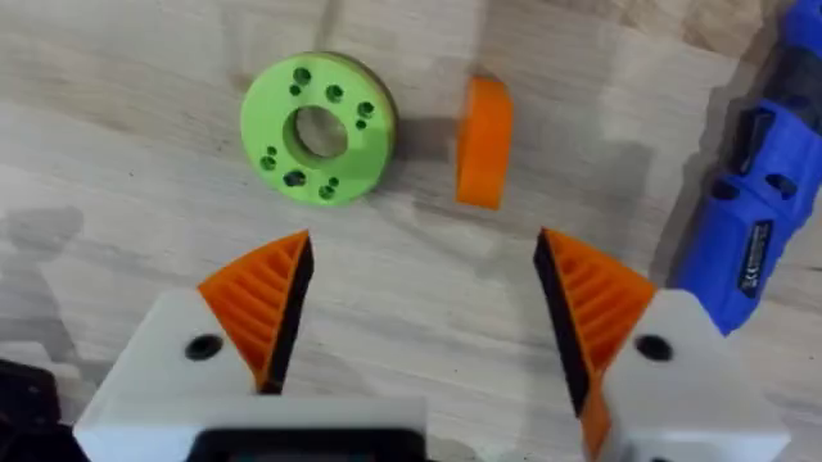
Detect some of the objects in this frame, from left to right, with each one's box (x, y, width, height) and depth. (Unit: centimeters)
1. green plastic disc: [241, 53, 155, 152]; 25.5 cm
2. orange plastic block: [456, 77, 56, 132]; 21.8 cm
3. blue power tool: [673, 0, 149, 335]; 24.7 cm

